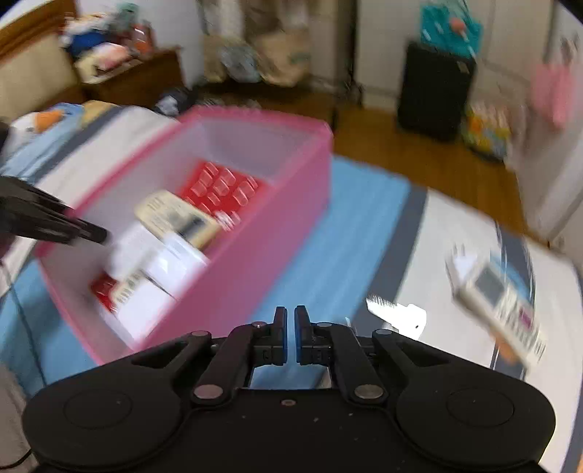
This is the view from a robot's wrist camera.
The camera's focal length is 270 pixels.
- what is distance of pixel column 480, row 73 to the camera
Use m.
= 0.914
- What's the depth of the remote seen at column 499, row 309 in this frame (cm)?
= 21.7
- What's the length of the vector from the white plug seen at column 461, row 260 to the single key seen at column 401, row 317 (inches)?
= 4.5
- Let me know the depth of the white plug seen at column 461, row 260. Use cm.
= 27.3
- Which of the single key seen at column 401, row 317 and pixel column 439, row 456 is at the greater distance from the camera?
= single key seen at column 401, row 317
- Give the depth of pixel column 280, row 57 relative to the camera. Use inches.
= 45.2
